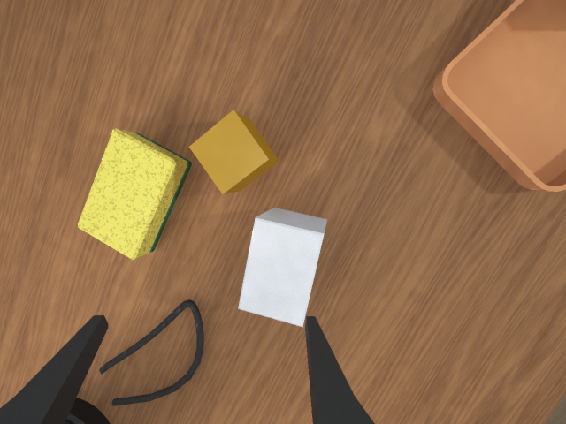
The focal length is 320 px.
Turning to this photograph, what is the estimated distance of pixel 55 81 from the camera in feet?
0.864

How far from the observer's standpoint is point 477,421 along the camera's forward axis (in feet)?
0.783

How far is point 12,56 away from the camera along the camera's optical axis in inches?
10.52

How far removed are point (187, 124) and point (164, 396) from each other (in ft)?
0.791

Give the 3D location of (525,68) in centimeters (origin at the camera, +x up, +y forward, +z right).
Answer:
(9.1, 20.3, 15.3)

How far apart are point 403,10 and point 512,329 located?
234 mm

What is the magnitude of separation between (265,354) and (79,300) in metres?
0.179

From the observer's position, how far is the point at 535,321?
0.731 ft

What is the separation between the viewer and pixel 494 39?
0.667 feet

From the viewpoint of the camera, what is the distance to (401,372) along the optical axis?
0.244 meters

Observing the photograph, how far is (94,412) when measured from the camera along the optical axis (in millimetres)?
294

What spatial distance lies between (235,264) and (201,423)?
0.152m

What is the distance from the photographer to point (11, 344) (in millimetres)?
307

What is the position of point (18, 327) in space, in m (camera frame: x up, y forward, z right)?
(-0.112, 0.303, -0.258)
